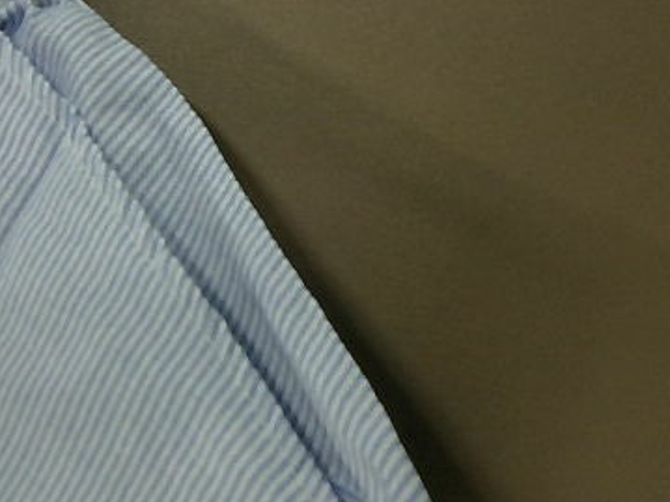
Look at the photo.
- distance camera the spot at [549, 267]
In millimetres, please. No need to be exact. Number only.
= 200
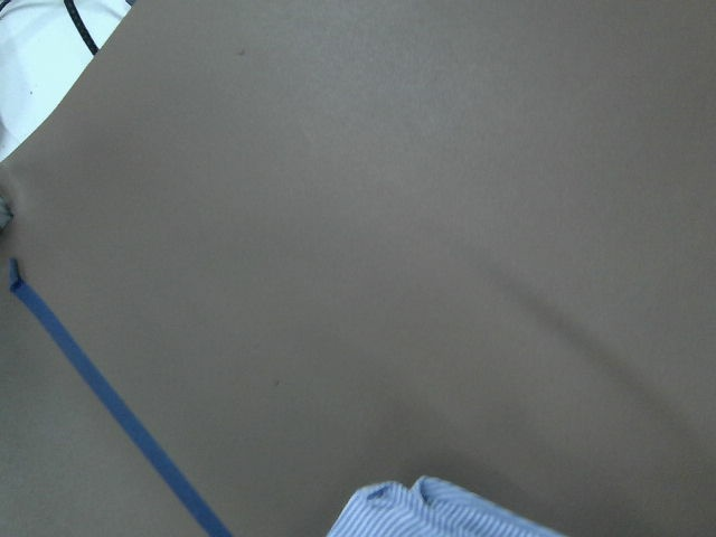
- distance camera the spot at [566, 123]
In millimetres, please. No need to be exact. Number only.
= 230
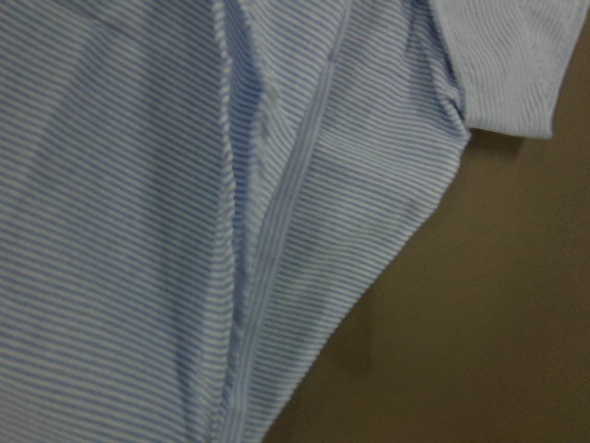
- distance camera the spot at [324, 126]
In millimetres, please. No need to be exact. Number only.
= 170
